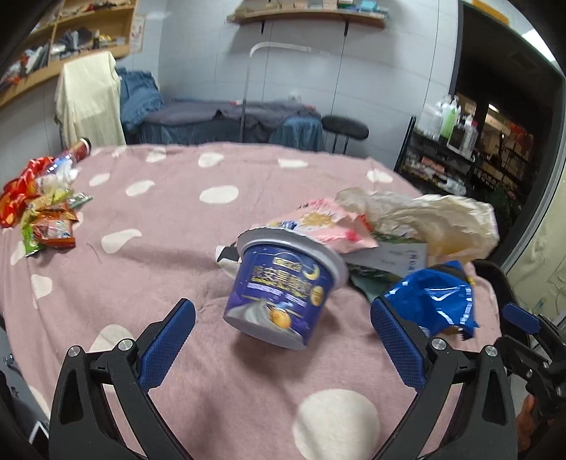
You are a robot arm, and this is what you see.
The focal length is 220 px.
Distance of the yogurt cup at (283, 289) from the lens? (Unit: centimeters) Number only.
13.0

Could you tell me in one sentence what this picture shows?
A gripper with blue-tipped fingers is over a pink cloth with pale spots, where a purple cup and various crumpled wrappers lie in a cluttered room.

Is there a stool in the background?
Yes, a dark one.

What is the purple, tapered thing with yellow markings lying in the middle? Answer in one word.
Cup

